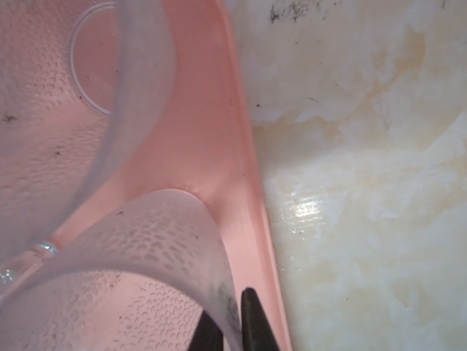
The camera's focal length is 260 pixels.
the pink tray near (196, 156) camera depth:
14.1 cm
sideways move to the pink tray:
Left 1.7 cm
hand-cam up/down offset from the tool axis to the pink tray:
Up 2.3 cm
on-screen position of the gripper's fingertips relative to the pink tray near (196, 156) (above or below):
Below
